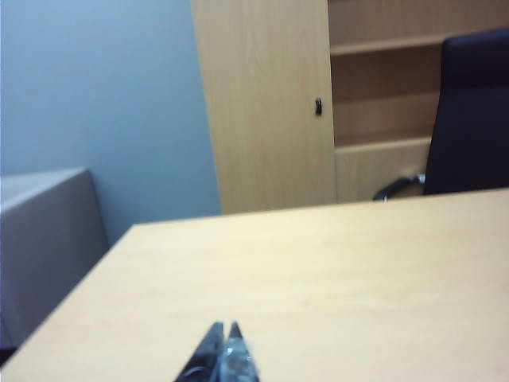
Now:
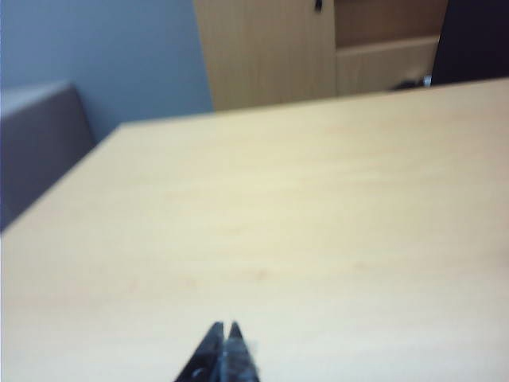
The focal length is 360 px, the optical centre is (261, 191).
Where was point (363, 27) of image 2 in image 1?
[360, 124]
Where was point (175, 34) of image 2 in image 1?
[187, 127]
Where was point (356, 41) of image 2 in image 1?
[354, 138]
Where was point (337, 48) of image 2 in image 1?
[336, 146]
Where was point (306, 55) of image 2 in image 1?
[308, 152]
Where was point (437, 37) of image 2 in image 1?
[429, 138]
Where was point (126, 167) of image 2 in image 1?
[137, 276]
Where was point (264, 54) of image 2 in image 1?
[269, 150]
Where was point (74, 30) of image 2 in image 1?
[94, 121]
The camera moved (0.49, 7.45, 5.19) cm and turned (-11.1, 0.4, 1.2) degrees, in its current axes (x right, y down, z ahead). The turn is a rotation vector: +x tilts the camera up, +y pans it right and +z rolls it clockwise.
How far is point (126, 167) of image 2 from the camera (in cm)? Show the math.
Match in image 1: (137, 276)
Lens distortion: small
Corrected for the turn = (137, 276) rotated by (11.1, -0.4, -1.2) degrees = (139, 207)
Shift in y = 207 - 167 = 40 px
Pixels from centre = 207 - 191 = 16 px
Depth = (focal length * move down - pixels from centre * move ahead) / shift = (360 * 7.45 - 16 * 5.19) / 40 = (2682 - 83.04) / 40 = 2598.96 / 40 = 65.0 cm
